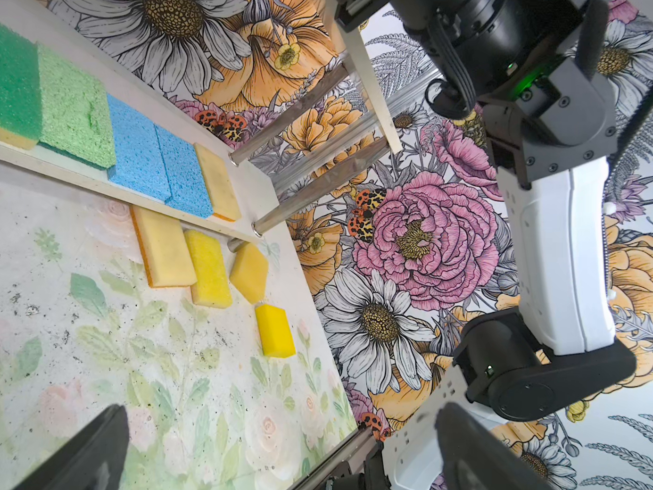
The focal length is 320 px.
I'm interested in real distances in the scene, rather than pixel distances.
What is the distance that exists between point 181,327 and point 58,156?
0.764ft

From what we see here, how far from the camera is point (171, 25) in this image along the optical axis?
0.56 m

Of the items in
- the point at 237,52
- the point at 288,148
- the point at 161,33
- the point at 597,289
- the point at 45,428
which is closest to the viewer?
the point at 45,428

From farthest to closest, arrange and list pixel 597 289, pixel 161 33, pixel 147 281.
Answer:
pixel 161 33 > pixel 147 281 > pixel 597 289

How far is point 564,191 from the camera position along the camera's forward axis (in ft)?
0.87

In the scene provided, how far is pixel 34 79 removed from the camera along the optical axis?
26.0 centimetres

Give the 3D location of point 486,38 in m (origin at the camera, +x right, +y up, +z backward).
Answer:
(0.102, 0.126, -0.222)

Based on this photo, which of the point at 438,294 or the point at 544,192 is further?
the point at 438,294

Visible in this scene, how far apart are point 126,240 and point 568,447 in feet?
2.92

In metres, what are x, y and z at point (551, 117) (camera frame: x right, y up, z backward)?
(0.147, 0.079, -0.234)

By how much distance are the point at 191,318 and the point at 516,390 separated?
384mm

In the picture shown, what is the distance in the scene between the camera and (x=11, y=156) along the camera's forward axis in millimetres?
237

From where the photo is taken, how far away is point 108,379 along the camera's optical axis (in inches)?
11.33

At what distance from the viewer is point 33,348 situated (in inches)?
9.51

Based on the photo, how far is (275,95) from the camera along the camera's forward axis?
0.79 meters

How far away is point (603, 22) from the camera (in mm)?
223

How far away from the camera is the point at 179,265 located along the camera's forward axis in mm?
421

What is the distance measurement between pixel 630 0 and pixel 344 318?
96.5cm

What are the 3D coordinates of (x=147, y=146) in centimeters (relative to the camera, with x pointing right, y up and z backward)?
(-23.0, 11.8, -37.8)

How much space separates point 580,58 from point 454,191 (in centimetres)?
67.2

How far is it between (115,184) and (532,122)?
1.243ft

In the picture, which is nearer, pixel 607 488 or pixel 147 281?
pixel 147 281

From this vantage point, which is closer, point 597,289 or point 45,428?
point 45,428
